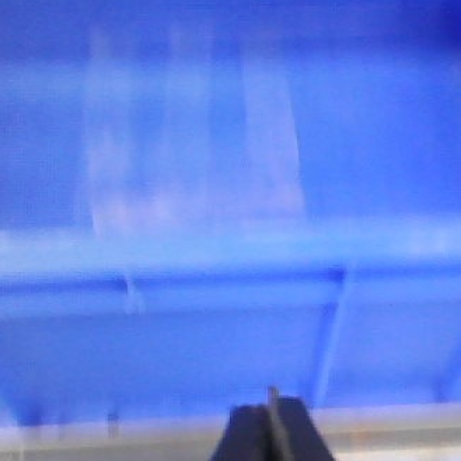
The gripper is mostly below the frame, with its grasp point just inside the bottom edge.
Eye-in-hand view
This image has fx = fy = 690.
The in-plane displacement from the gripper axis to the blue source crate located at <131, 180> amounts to 8 cm to the left and 3 cm down.
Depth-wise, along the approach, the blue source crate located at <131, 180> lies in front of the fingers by 32 cm.
